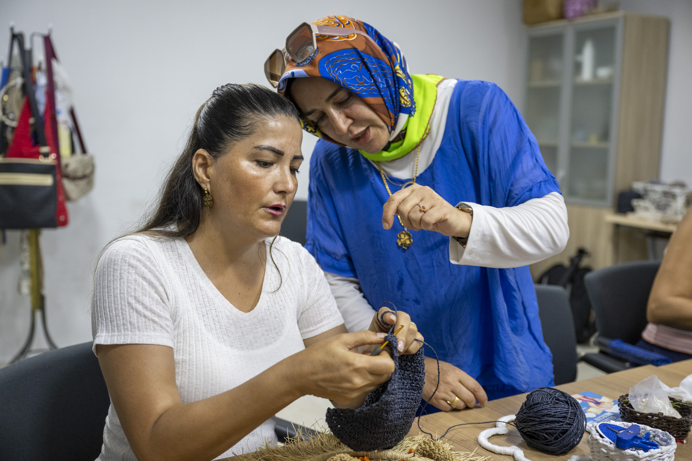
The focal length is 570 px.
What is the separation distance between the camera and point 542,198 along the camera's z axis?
126 centimetres

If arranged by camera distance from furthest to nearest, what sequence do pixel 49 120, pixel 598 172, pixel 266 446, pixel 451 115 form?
pixel 598 172 → pixel 49 120 → pixel 451 115 → pixel 266 446

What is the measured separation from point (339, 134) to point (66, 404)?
83cm

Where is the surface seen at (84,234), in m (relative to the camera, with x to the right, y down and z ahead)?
(-1.57, 0.02, 3.41)

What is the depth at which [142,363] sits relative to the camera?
0.98 meters

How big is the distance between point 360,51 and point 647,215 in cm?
323

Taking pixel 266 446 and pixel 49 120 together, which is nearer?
pixel 266 446

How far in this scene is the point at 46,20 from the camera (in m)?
3.12

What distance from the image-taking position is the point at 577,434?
3.41ft

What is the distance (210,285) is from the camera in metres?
1.18

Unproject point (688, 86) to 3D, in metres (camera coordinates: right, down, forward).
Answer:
(2.55, -1.07, 4.21)

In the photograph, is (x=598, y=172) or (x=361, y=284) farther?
(x=598, y=172)

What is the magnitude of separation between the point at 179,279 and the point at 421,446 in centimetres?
56

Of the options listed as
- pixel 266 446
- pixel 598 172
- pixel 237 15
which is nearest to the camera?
pixel 266 446

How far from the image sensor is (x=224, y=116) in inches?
45.9

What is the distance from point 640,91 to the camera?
419 centimetres

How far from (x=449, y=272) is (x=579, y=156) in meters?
3.64

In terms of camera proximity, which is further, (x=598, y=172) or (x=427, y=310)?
(x=598, y=172)

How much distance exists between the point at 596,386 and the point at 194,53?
306 cm

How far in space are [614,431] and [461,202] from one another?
53 cm

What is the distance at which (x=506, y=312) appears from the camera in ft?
4.46

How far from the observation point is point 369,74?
1302mm

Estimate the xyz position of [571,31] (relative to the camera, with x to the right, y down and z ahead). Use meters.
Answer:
(1.77, -1.56, 4.44)
